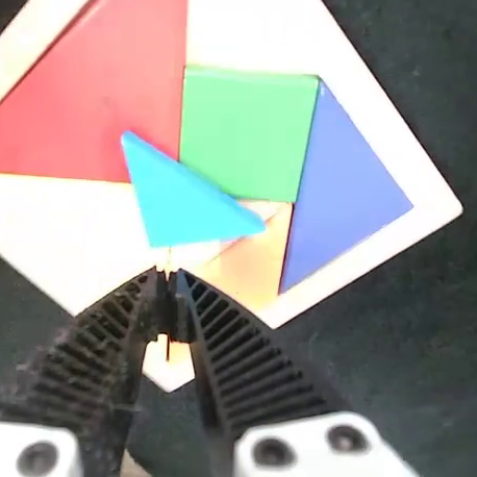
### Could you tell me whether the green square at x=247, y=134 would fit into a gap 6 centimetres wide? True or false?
True

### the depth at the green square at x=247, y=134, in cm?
13.3 centimetres

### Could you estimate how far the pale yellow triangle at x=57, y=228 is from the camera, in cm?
15.2 centimetres

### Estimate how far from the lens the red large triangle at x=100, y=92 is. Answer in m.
0.130 metres

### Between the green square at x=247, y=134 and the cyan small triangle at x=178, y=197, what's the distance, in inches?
1.0 inches

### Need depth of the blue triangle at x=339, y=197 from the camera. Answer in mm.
143 millimetres

